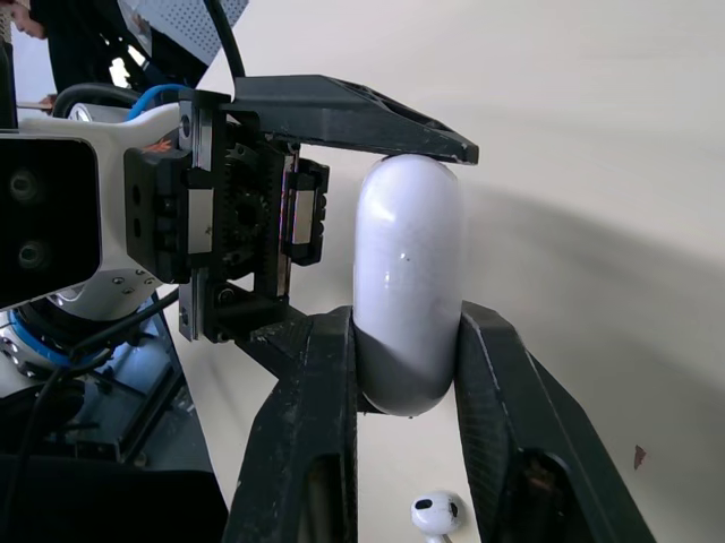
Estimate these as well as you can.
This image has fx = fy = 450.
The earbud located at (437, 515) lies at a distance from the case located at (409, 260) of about 0.12 m.
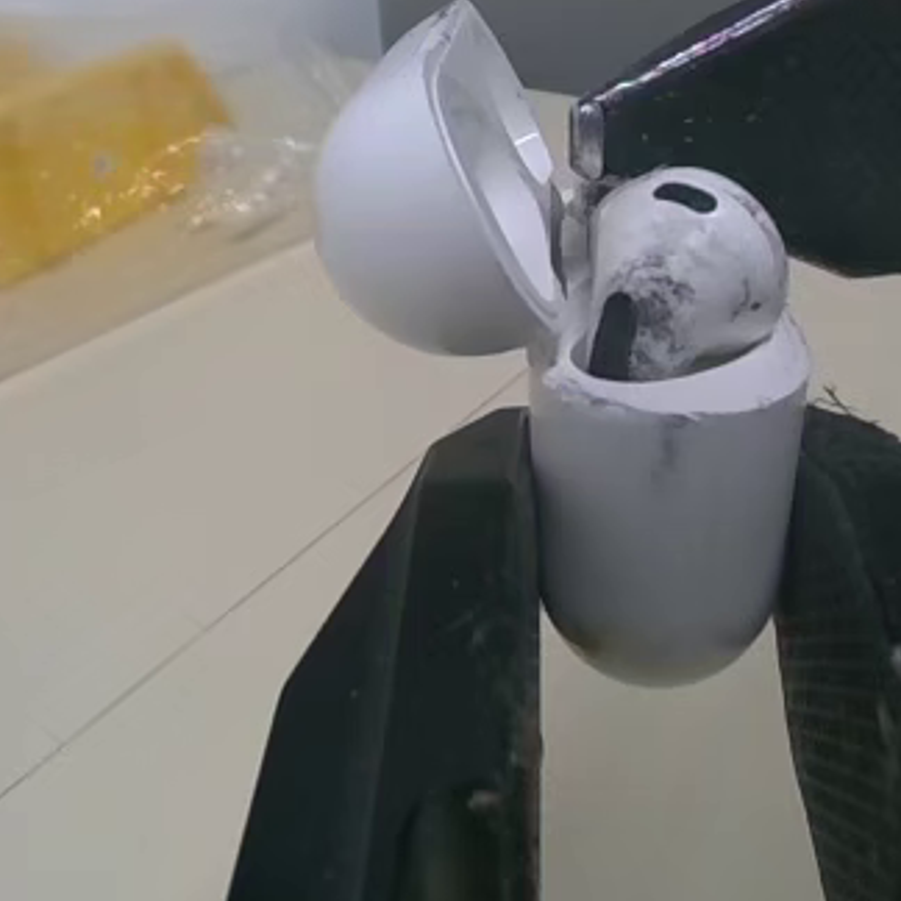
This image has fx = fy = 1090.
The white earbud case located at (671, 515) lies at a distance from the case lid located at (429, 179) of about 0.03 m.
